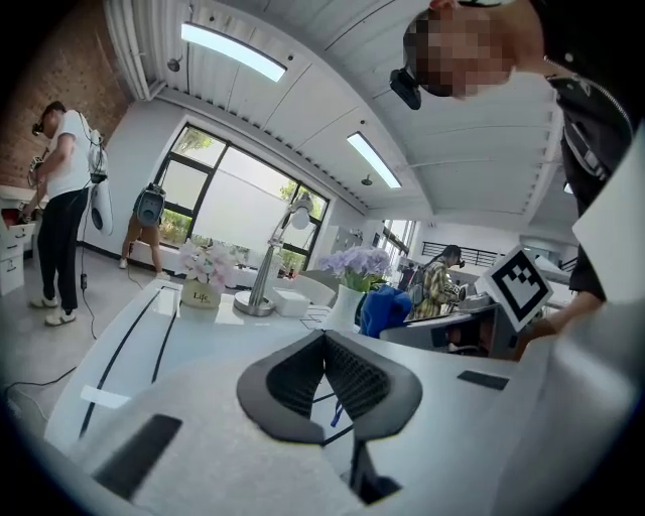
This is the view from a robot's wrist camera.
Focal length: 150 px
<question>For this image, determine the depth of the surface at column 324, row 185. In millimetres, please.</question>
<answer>3476</answer>
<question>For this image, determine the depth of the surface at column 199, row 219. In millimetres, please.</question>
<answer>2276</answer>
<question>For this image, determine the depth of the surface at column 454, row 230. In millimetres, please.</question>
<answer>4083</answer>
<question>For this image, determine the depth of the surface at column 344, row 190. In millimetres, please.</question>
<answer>3733</answer>
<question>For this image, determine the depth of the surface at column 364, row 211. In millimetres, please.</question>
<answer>4321</answer>
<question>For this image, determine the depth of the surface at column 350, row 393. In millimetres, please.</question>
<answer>73</answer>
